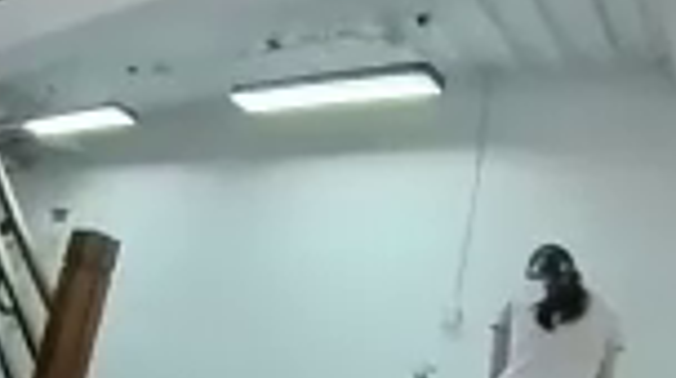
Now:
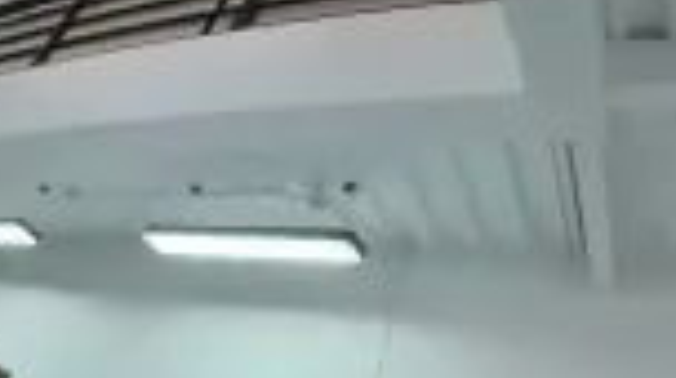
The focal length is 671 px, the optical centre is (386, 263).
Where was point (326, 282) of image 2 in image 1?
[413, 119]
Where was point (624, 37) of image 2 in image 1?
out of view
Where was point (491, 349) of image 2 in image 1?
[581, 167]
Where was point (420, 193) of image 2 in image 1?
[493, 16]
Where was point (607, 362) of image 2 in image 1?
out of view
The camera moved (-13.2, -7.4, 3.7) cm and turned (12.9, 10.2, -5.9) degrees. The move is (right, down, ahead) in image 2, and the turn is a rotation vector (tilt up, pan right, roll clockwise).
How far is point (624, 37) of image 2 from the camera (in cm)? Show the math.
Match in image 1: out of view, so can't triangulate
Estimated depth ~ 197.7 cm
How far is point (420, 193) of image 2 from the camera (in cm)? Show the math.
Match in image 1: (493, 16)
Lens distortion: too large to triangulate
Estimated depth ~ 302.2 cm
